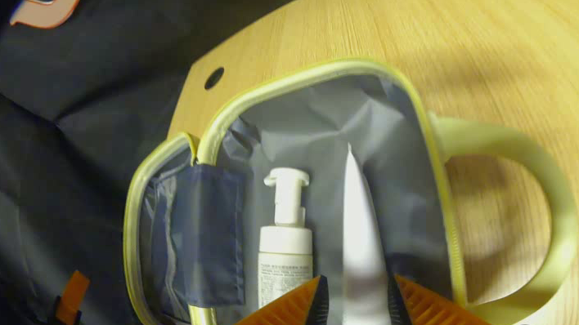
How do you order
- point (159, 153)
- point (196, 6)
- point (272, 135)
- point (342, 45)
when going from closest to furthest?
point (272, 135)
point (342, 45)
point (159, 153)
point (196, 6)

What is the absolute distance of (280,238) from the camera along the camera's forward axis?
193mm

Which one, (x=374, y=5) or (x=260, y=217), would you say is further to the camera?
(x=374, y=5)

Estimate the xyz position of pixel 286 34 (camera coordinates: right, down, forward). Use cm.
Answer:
(-1.6, -23.1, 37.7)

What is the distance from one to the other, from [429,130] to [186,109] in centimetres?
47.1

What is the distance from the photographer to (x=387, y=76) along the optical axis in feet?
0.512

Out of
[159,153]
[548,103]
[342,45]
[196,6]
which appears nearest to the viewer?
[548,103]

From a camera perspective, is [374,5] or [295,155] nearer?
[295,155]

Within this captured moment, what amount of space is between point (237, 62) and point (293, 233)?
36.6 centimetres

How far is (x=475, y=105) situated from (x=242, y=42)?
424 mm

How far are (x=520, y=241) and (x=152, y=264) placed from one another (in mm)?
442

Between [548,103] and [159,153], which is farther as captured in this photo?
[159,153]

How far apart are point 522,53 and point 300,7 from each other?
0.361 meters

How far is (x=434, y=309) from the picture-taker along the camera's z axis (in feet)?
0.275

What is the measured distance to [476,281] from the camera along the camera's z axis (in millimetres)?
136

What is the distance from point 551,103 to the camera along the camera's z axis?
134 millimetres

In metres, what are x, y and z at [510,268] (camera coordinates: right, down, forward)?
(0.153, 0.088, 0.123)

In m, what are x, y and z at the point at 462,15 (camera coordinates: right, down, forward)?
(0.185, -0.201, 0.209)

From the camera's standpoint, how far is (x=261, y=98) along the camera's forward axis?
8.88 inches

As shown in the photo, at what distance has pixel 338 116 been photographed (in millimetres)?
216

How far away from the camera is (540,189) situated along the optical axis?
0.412 ft

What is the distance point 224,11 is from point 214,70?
13.2 cm

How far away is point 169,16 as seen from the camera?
379 millimetres
